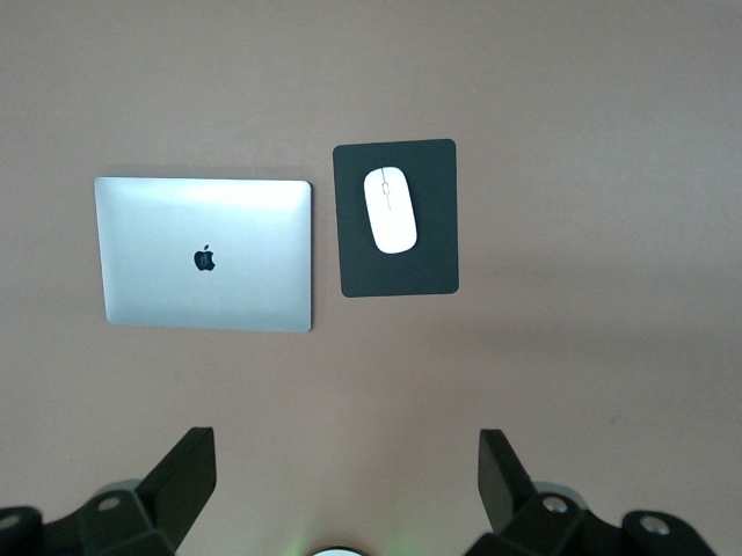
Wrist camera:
* **est. length of the silver laptop @ 202,254:** 30.3 centimetres.
* **real length of the mouse @ 385,184:** 11.1 centimetres.
* **the silver laptop @ 202,254 - width:** 21.0 centimetres.
